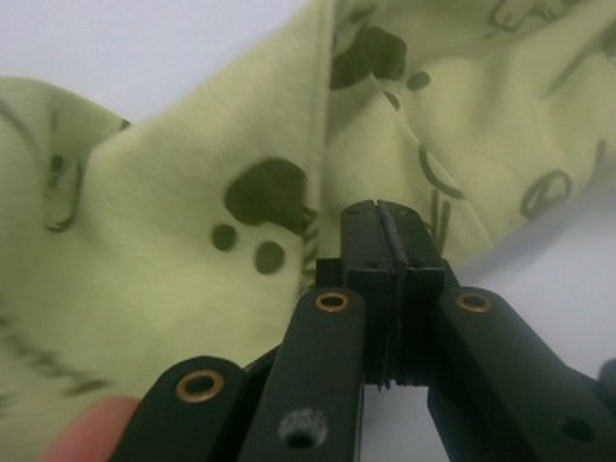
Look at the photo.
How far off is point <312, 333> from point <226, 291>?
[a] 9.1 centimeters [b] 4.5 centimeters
b
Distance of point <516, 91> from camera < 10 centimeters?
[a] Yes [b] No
b
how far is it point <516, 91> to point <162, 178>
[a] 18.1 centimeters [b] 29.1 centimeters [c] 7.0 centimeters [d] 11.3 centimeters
d
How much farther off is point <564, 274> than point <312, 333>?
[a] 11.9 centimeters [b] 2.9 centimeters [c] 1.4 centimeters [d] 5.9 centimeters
d
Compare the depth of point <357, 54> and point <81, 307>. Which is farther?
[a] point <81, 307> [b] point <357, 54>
b
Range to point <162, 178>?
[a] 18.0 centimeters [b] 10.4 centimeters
b
